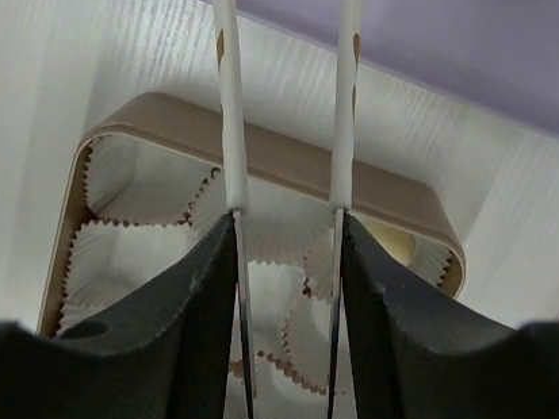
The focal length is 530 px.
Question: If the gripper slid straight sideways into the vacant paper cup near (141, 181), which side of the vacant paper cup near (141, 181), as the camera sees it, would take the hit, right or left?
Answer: right

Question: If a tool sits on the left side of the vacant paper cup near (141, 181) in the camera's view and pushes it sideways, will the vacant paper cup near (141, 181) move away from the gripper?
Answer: no

